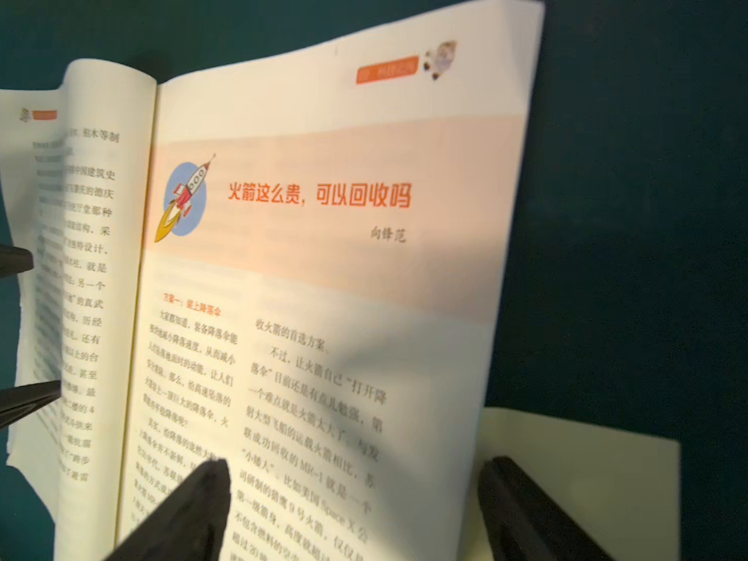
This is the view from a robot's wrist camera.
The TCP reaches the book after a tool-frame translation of 35 mm left, 52 mm up and 72 mm forward.
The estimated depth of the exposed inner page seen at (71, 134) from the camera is 162 mm.
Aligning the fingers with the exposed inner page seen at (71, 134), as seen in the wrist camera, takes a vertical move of 78 mm up.
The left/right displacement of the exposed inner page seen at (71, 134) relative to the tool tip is 133 mm left.
